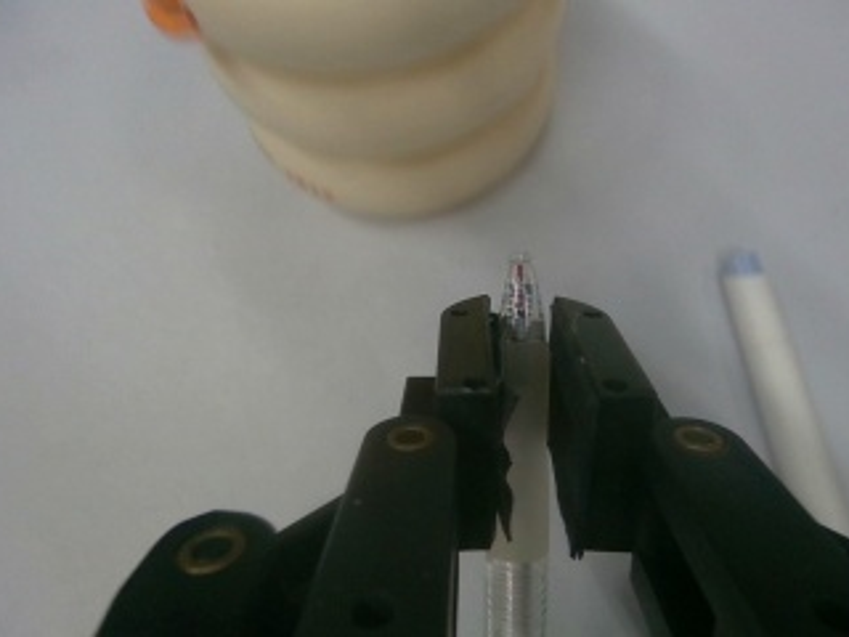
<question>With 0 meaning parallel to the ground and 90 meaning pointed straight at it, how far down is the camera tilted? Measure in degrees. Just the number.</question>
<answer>70</answer>
